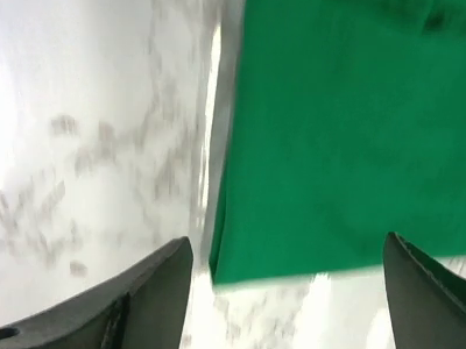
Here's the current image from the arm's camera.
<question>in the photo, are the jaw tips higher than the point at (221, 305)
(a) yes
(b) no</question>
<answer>a</answer>
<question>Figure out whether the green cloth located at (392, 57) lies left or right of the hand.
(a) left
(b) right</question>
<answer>b</answer>
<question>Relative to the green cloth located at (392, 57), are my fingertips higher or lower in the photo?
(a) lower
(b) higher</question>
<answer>a</answer>
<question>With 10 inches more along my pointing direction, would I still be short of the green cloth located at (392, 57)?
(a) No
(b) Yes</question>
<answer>a</answer>
